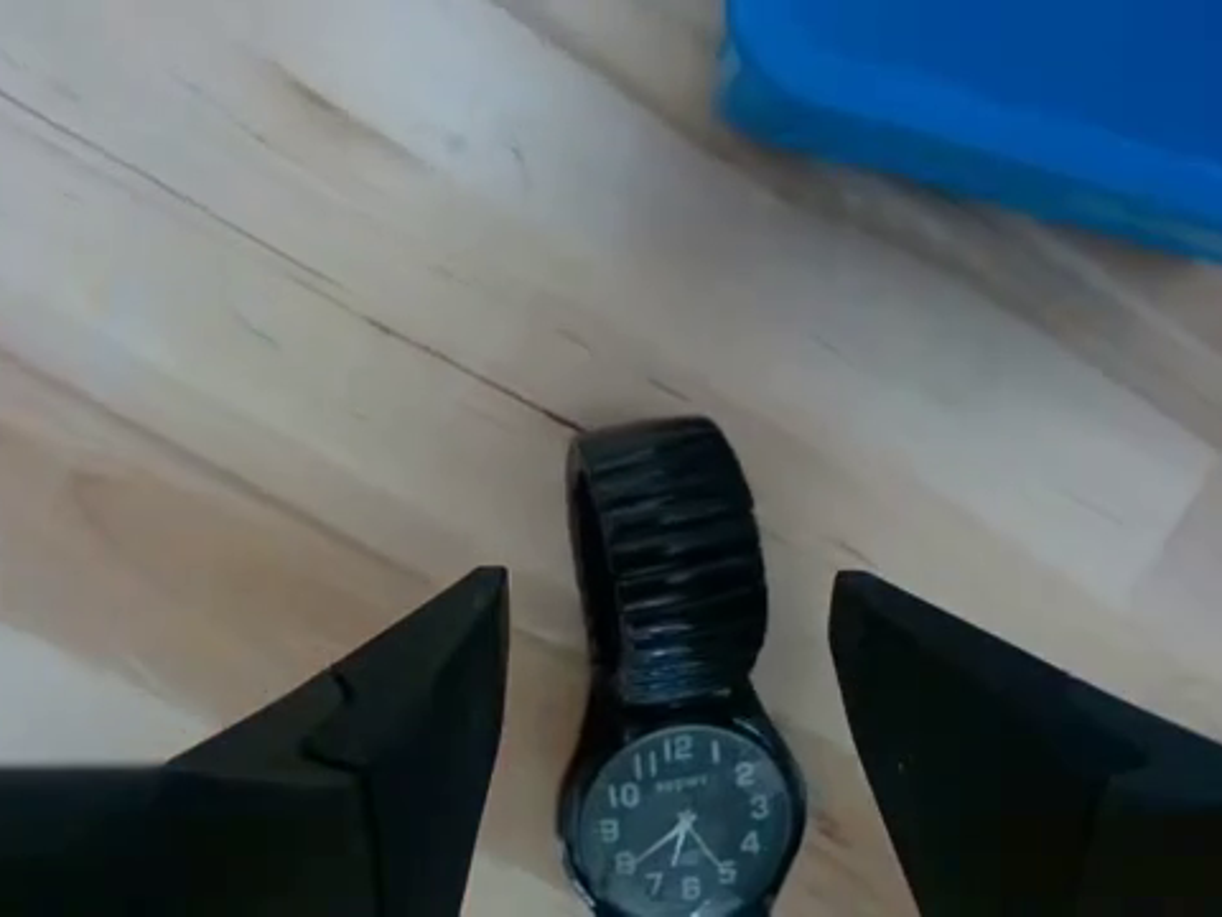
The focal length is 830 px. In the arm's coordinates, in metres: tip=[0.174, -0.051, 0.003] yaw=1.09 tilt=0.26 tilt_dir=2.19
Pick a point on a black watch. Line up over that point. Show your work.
Black watch: pixel (658, 673)
Going straight down, the gripper lands at: (678, 606)
Offset right in the picture ≈ -0.002 m
Offset up in the picture ≈ -0.009 m
Picture right, in the arm's axes = (cos(yaw), sin(yaw)) = (cos(1.09), sin(1.09)) = (0.462, 0.887)
Picture up, in the arm's axes = (-sin(yaw), cos(yaw)) = (-0.887, 0.462)
Move = offset right × picture right + offset up × picture up = -0.002 × (0.462, 0.887) + (-0.009) × (-0.887, 0.462) = (0.007, -0.006) m
New position = tip + move = (0.174, -0.051) + (0.007, -0.006) = (0.181, -0.057) m
Length of the move = √(0.007² + (-0.006)²) = 0.009 m
Lined up before the move (within 0.02 m)? 0.009 < 0.02, so yes
